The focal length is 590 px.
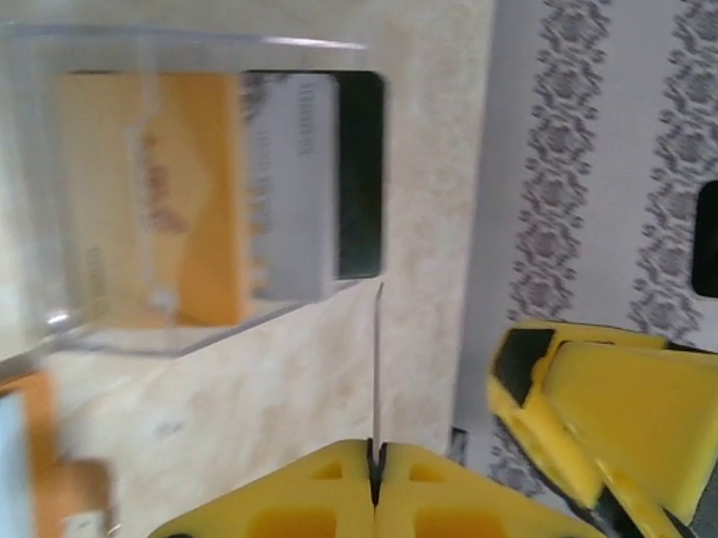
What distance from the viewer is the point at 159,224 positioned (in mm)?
195

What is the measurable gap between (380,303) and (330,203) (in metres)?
0.24

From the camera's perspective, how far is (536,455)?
17.3 cm

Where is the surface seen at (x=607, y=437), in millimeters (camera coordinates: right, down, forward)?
(55, 37, 128)

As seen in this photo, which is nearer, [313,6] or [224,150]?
[224,150]

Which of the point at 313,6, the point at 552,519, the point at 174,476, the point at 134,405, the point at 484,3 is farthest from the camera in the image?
the point at 484,3

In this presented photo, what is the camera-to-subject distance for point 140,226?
195 millimetres

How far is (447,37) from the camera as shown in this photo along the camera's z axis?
0.49 meters

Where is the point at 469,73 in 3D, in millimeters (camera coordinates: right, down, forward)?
(106, -188, 553)

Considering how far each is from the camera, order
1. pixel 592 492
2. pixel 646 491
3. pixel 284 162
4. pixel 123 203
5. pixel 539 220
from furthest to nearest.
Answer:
pixel 539 220, pixel 284 162, pixel 123 203, pixel 592 492, pixel 646 491

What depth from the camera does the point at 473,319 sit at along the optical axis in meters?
0.71

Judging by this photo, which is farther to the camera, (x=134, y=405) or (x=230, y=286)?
(x=134, y=405)

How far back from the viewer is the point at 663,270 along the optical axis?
0.61 m

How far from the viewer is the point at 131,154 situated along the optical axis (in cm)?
18.8

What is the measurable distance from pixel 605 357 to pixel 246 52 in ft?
0.70

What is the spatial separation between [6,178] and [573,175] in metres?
0.58

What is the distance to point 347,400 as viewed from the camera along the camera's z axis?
1.392 ft

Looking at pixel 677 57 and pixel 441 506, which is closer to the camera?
pixel 441 506

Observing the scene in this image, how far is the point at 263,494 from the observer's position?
7.4cm

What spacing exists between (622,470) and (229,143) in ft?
0.48

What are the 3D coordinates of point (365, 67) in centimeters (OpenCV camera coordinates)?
(0.4, -12.9, 37.1)

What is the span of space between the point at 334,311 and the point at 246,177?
0.18 m

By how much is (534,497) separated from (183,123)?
67.2 cm
